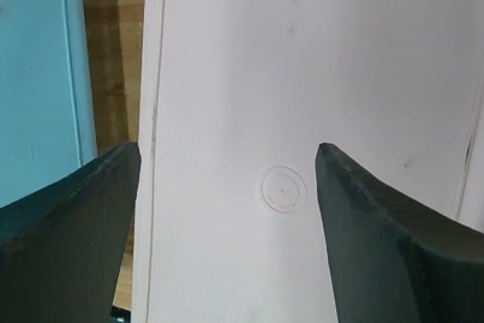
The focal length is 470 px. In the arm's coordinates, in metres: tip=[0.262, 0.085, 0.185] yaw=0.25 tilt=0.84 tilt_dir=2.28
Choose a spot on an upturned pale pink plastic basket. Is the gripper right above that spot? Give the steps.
Upturned pale pink plastic basket: pixel (346, 73)
Going straight down, the gripper lands at: (312, 111)
Error right in the picture ≈ 0.016 m
Error up in the picture ≈ 0.019 m
Picture right, in the arm's axes = (cos(yaw), sin(yaw)) = (cos(0.25), sin(0.25)) = (0.969, 0.247)
Picture up, in the arm's axes = (-sin(yaw), cos(yaw)) = (-0.247, 0.969)
Move = error right × picture right + error up × picture up = 0.016 × (0.969, 0.247) + 0.019 × (-0.247, 0.969) = (0.011, 0.022) m
Target = tip + move = (0.262, 0.085) + (0.011, 0.022) = (0.273, 0.107) m
Distance to move = √(0.011² + 0.022²) = 0.025 m
Lined up (within 0.02 m)? 0.025 ≥ 0.02, so no
